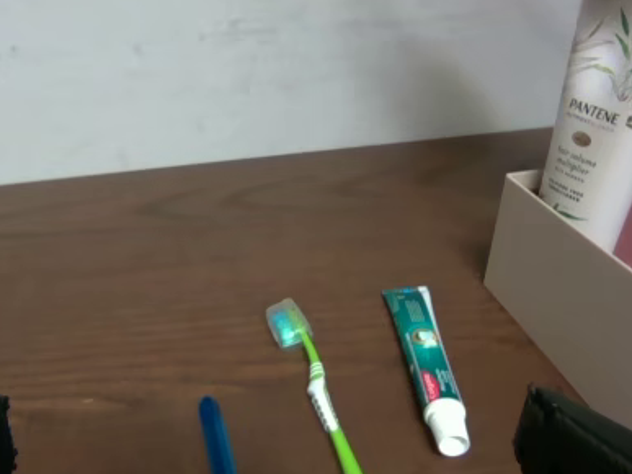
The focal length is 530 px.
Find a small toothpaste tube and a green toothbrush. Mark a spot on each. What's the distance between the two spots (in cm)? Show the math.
Small toothpaste tube: at (407, 301), depth ≈ 36.7 cm
Green toothbrush: at (288, 322), depth ≈ 36.3 cm
Gap in the image plane ≈ 8.4 cm
Depth gap = 36.7 − 36.3 = 0.4 cm
Total distance = √(gap in the image plane² + depth gap²) = √(8.4² + 0.4²) = 8.4 cm
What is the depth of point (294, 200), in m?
0.538
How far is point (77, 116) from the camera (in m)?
0.587
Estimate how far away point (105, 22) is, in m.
0.542
